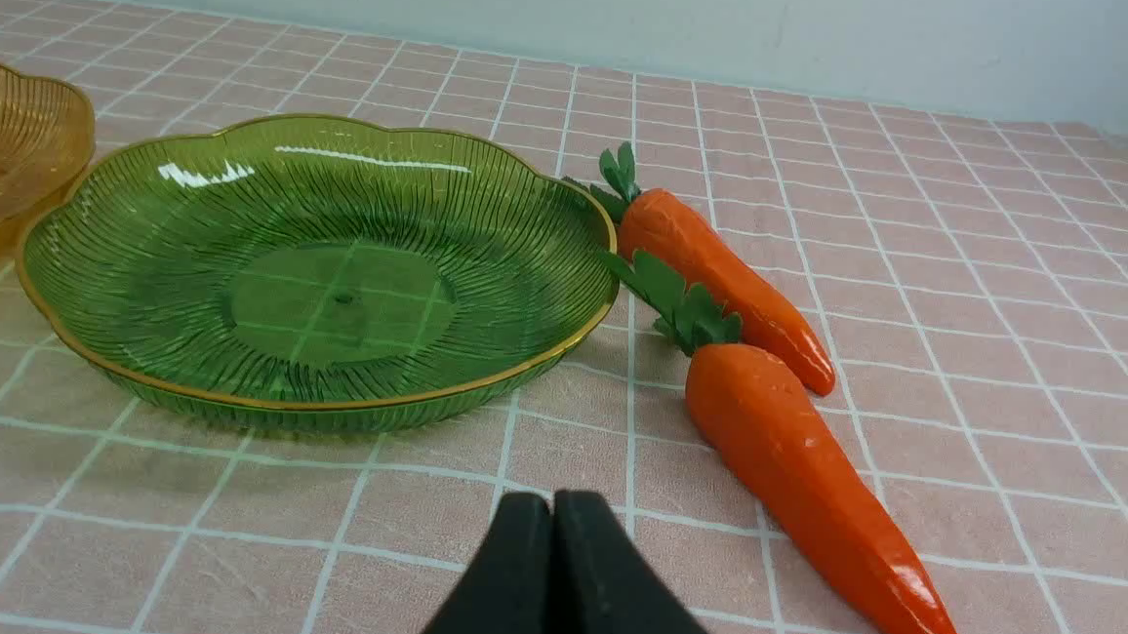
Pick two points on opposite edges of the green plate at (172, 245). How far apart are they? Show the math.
True size: about 23.2 cm
Opposite edges: (20, 274), (612, 274)
Apparent size = 612 - 20 = 592 px
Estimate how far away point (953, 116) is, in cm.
70.8
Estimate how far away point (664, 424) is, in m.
0.36
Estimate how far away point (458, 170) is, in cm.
46.7
